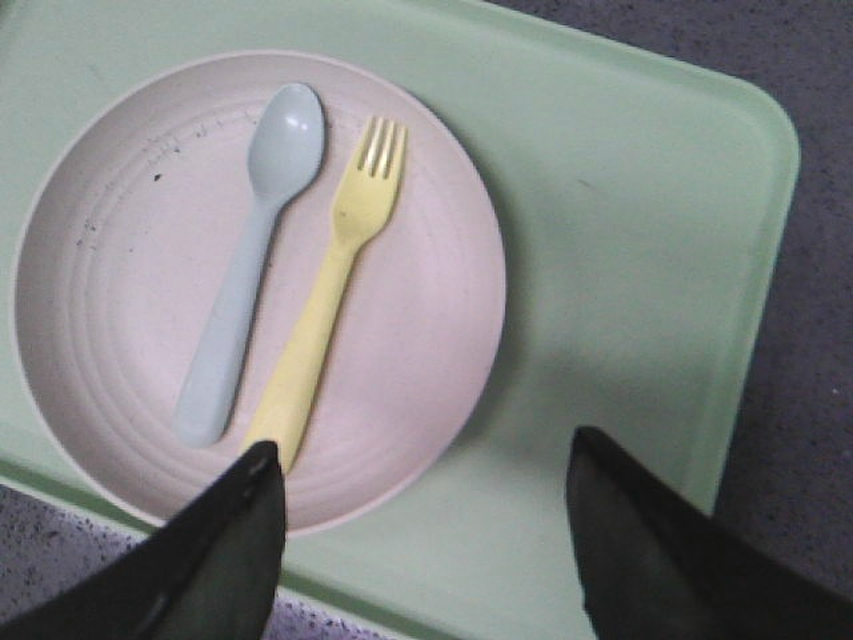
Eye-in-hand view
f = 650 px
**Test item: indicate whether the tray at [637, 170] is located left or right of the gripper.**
right

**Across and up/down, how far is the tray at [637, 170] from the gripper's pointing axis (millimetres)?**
right 92 millimetres, then up 24 millimetres

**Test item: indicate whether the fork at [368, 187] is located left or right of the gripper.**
left

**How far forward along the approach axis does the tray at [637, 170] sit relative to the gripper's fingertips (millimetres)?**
199 millimetres

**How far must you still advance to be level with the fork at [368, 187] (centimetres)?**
18.8 centimetres

